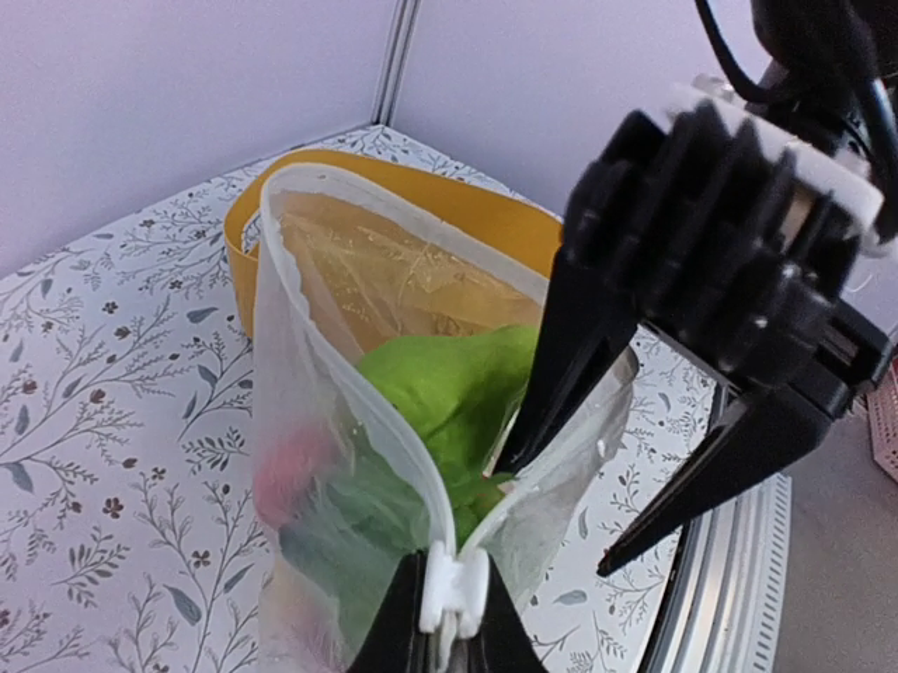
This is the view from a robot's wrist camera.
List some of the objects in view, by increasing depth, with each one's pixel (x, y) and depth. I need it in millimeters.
green cloth: [458, 394]; 160 mm
yellow container: [522, 232]; 500 mm

